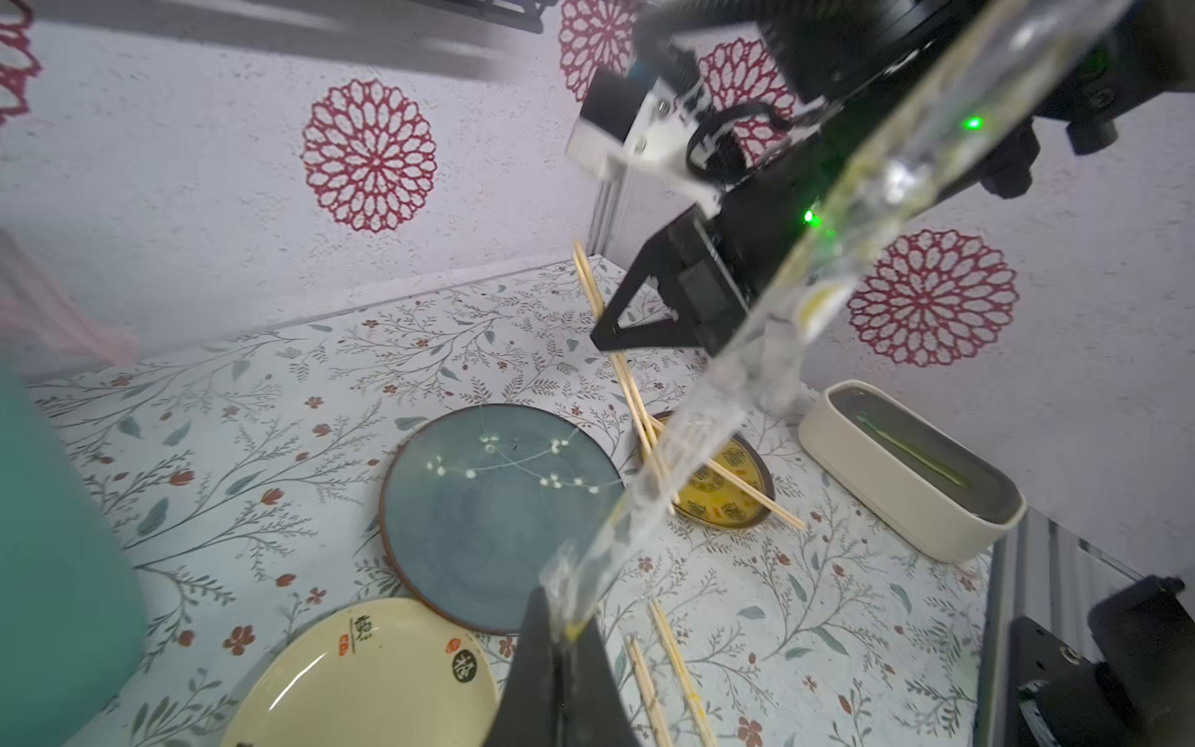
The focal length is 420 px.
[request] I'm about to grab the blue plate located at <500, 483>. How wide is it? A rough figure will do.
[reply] Just about 21cm.
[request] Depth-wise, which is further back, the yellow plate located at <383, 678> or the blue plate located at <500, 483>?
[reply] Farther: the blue plate
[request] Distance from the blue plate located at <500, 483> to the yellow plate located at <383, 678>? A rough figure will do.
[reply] Looks like 15cm.
